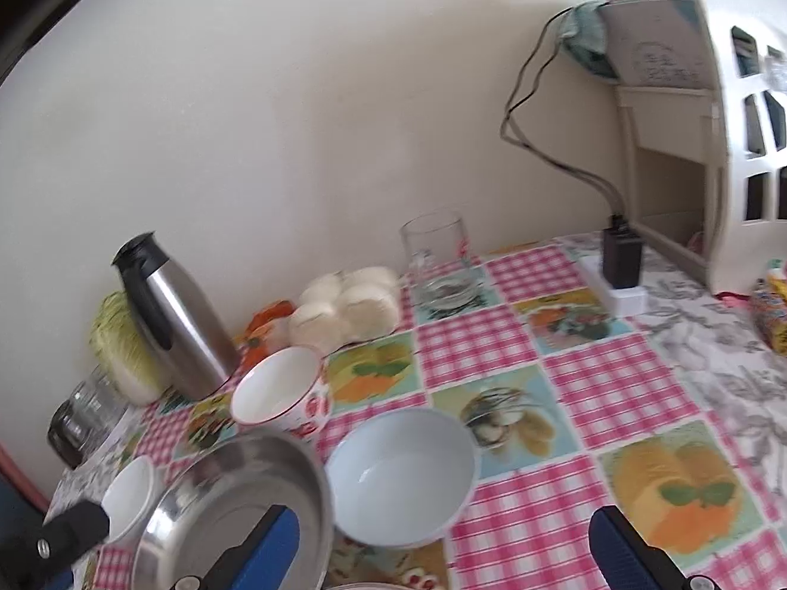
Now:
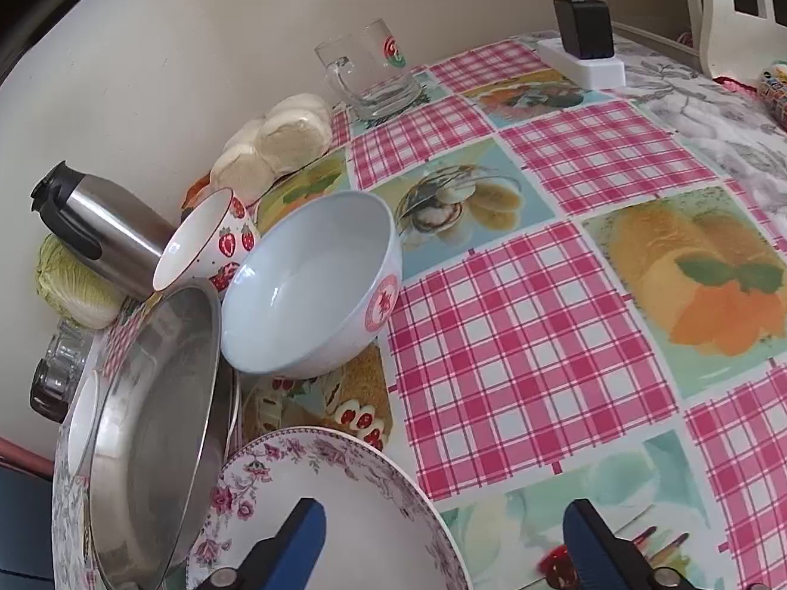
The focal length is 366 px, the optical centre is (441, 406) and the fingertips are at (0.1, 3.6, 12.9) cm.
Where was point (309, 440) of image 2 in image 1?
out of view
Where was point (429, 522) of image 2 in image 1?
out of view
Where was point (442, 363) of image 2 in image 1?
[490, 553]
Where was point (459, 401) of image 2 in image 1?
[502, 580]
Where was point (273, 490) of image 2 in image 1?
out of view
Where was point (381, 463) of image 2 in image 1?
out of view
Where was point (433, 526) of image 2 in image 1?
out of view
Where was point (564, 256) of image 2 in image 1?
[582, 483]
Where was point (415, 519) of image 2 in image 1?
out of view
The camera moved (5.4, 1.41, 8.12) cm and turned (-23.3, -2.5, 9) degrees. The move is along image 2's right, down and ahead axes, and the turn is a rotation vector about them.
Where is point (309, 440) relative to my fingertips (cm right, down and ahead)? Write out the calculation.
Same point in image 1: out of view, so can't triangulate
Estimated depth ≈ 16.6 cm
Right of the camera ≈ -6.3 cm
Down from the camera ≈ 1.6 cm
From the fingertips = (right, down, depth) − fingertips = (-6.3, 1.6, 16.6) − (0.1, 3.6, 12.9) = (-6.4, -2.0, 3.7) cm
Between the fingers? no
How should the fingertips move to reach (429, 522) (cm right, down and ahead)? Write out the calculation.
Same point in image 1: out of view, so can't triangulate
Estimated depth ≈ 13.5 cm
Right of the camera = (x − centre x) × depth / focal length = (429 − 441) × 13.5 / 366 = -0.4 cm
Down from the camera = (y − centre y) × depth / focal length = (522 − 406) × 13.5 / 366 = 4.3 cm
From the fingertips = (right, down, depth) − fingertips = (-0.4, 4.3, 13.5) − (0.1, 3.6, 12.9) = (-0.5, 0.7, 0.6) cm
Between the fingers? yes
